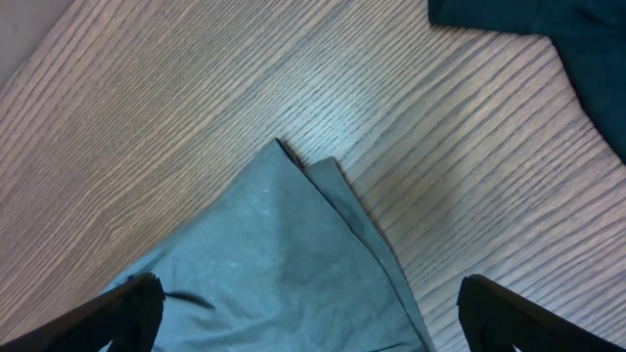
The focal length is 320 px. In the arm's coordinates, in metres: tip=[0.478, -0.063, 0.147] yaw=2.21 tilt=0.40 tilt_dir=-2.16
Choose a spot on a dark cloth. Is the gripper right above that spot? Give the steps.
Dark cloth: pixel (583, 23)
Where the gripper would land: (338, 209)
Gap right in the image ≈ 0.160 m
Gap up in the image ≈ 0.129 m
Image right, in the arm's axes = (cos(yaw), sin(yaw)) = (cos(2.21), sin(2.21)) = (-0.597, 0.803)
Image up, in the arm's axes = (-sin(yaw), cos(yaw)) = (-0.803, -0.597)
Move = gap right × image right + gap up × image up = 0.160 × (-0.597, 0.803) + 0.129 × (-0.803, -0.597) = (-0.199, 0.051) m
Goal = tip + move = (0.478, -0.063) + (-0.199, 0.051) = (0.279, -0.012) m
Distance to move = √((-0.199)² + 0.051²) = 0.205 m
Lined up (within 0.02 m)? 0.205 ≥ 0.02, so no
